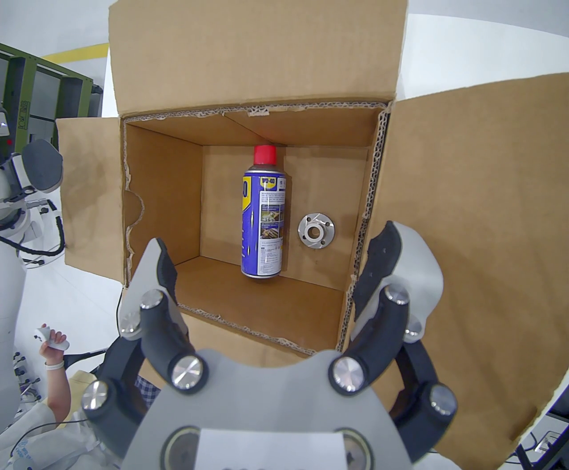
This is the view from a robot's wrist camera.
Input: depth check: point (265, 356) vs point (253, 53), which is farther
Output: point (265, 356)
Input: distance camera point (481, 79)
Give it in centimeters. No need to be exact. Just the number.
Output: 24
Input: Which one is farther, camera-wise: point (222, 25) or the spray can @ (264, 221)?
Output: spray can @ (264, 221)
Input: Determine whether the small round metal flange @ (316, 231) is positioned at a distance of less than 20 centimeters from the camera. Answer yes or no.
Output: No.
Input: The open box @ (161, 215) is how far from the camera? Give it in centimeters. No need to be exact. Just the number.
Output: 33
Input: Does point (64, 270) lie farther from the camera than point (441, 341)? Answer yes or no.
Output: Yes.
